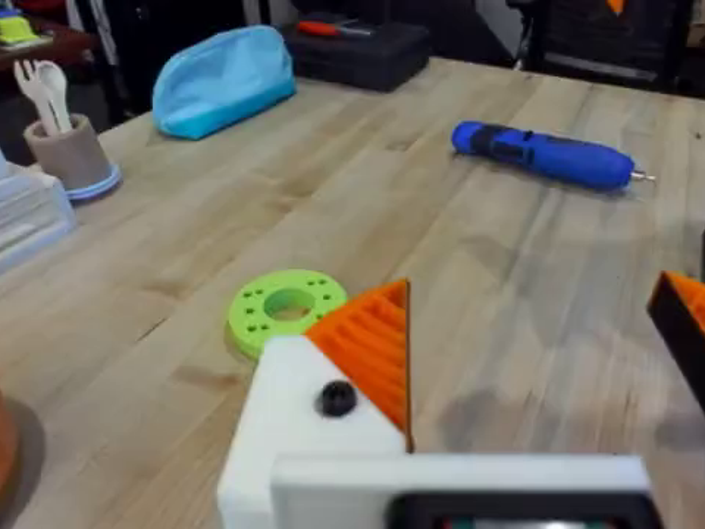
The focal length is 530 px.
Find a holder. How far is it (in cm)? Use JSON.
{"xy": [6, 229], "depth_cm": 46.1}
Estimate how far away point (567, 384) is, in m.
0.369
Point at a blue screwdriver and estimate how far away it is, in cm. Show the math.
Position in the image: (545, 155)
Edges: (453, 135), (652, 179)
Size in the image = sqrt((652 - 453)^2 + (179 - 135)^2) = 204 px
Physical size: about 22.8 cm
Distance = focal length * physical size / size in the image = 530 * 22.8 / 204 = 59.2 cm
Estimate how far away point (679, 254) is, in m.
0.492
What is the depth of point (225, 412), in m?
0.344
